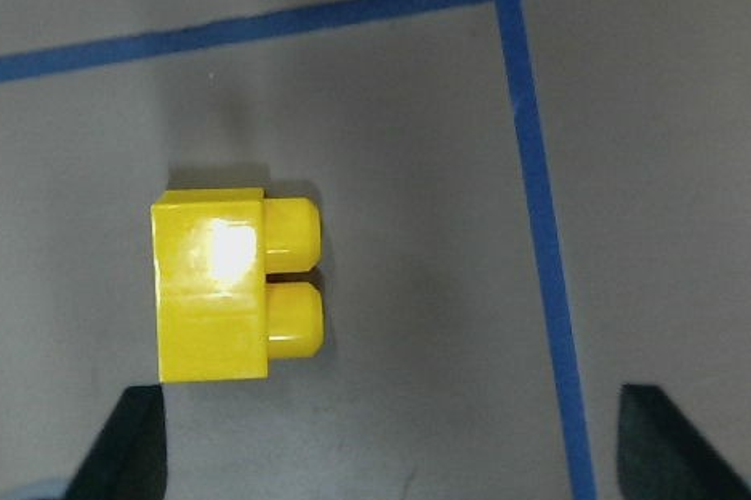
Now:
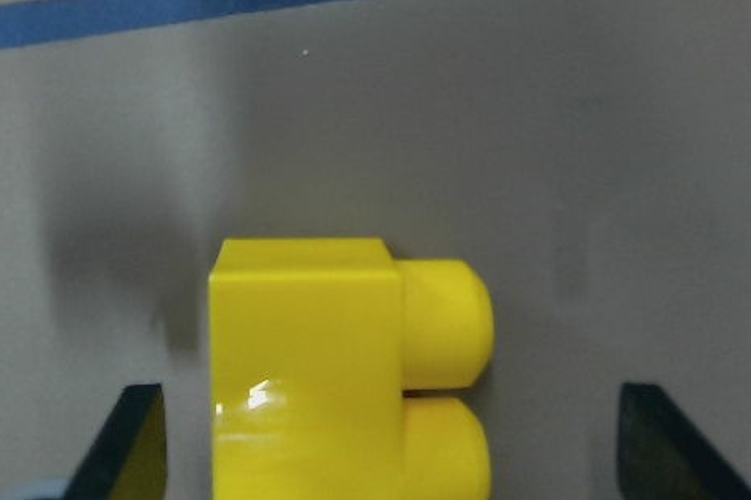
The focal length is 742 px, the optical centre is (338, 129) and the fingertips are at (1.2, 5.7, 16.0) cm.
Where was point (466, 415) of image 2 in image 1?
[309, 289]
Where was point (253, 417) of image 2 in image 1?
[178, 287]
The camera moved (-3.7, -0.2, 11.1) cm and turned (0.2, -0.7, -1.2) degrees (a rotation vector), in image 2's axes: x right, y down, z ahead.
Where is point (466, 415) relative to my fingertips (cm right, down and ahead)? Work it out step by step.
Same point in image 1: (309, 289)
Lens distortion: small
With the camera's turn undone = (309, 289) rotated by (-0.2, 0.7, 1.2) degrees = (315, 291)
Disparity in x = 315 − 466 = -151 px
Pixels from centre = 315 − 338 = -23 px
Depth = (focal length × move right − pixels from centre × move ahead) / disparity = (742 × (-3.7) − (-23) × 11.1) / (-151) = (-2745.4 − (-255.3)) / (-151) = -2490.1 / (-151) = 16.5 cm
Right of the camera = (x − centre x) × depth / focal length = (466 − 338) × 16.5 / 742 = 2.8 cm
Down from the camera = (y − centre y) × depth / focal length = (415 − 129) × 16.5 / 742 = 6.4 cm
From the fingertips = (right, down, depth) − fingertips = (2.8, 6.4, 16.5) − (1.2, 5.7, 16.0) = (1.6, 0.7, 0.5) cm
Between the fingers? maybe
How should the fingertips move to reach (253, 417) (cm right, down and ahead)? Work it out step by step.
Same point in image 1: (178, 287)
Lens distortion: small
With the camera's turn undone = (178, 287) rotated by (-0.2, 0.7, 1.2) degrees = (184, 286)
Disparity in y = 286 − 417 = -131 px
Pixels from centre = 286 − 129 = 157 px
Depth = (focal length × move down − pixels from centre × move ahead) / disparity = (742 × (-0.2) − 157 × 11.1) / (-131) = (-148.4 − 1742.7) / (-131) = -1891.1 / (-131) = 14.4 cm
Right of the camera = (x − centre x) × depth / focal length = (253 − 338) × 14.4 / 742 = -1.6 cm
Down from the camera = (y − centre y) × depth / focal length = (417 − 129) × 14.4 / 742 = 5.6 cm
From the fingertips = (right, down, depth) − fingertips = (-1.6, 5.6, 14.4) − (1.2, 5.7, 16.0) = (-2.8, -0.1, -1.6) cm
Between the fingers? maybe
